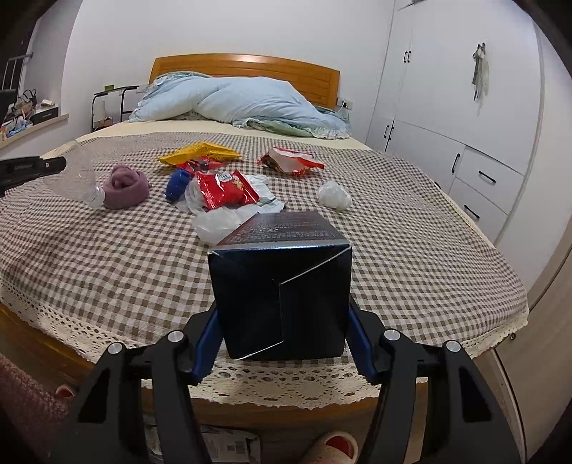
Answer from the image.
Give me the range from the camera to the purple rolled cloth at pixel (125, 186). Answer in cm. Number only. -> 24.7
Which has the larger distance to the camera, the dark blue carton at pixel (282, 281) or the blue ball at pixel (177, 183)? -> blue ball
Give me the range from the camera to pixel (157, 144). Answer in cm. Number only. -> 58.3
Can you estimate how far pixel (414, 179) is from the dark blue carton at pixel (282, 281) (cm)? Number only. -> 69.3
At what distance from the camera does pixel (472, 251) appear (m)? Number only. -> 0.341
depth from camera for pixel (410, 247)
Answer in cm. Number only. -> 30.8
